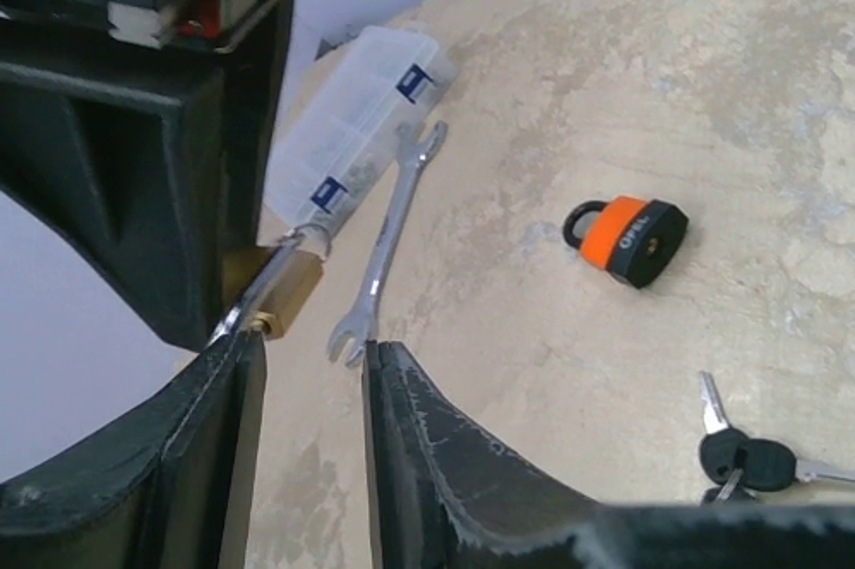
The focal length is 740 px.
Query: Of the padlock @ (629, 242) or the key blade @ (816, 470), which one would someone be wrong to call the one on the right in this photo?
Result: the padlock
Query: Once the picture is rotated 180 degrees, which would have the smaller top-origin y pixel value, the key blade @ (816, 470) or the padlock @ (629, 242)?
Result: the key blade
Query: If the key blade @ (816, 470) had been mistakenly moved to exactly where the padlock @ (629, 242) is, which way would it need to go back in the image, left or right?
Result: right
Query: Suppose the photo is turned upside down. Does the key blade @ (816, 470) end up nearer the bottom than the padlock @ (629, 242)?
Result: no
